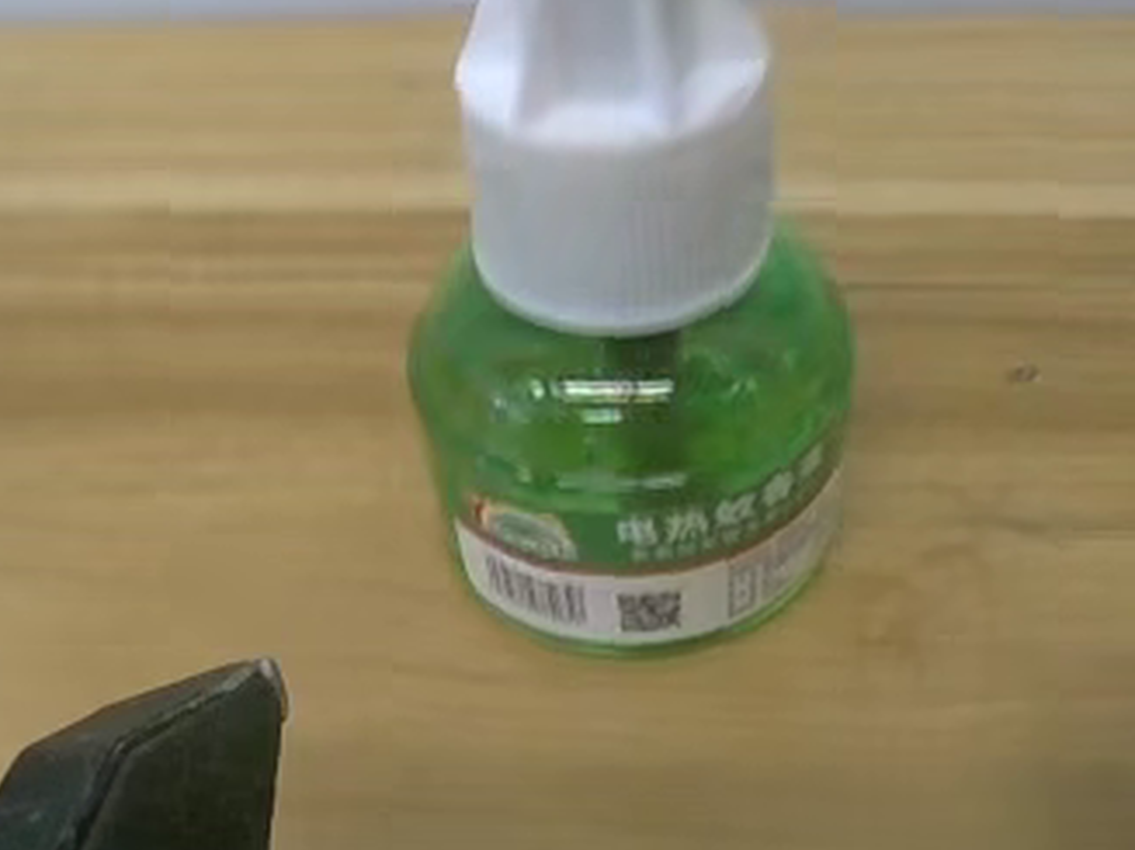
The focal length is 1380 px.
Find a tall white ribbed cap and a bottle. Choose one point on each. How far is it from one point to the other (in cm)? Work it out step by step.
Tall white ribbed cap: at (619, 60), depth ≈ 10.3 cm
Bottle: at (633, 348), depth ≈ 12.8 cm
Offset across the image ≈ 1.8 cm
Depth offset = 12.8 − 10.3 = 2.5 cm
Distance = √(offset across the image² + depth offset²) = √(1.8² + 2.5²) = 3.1 cm
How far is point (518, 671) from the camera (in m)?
0.163
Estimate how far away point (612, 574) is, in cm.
14.4
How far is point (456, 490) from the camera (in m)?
0.146
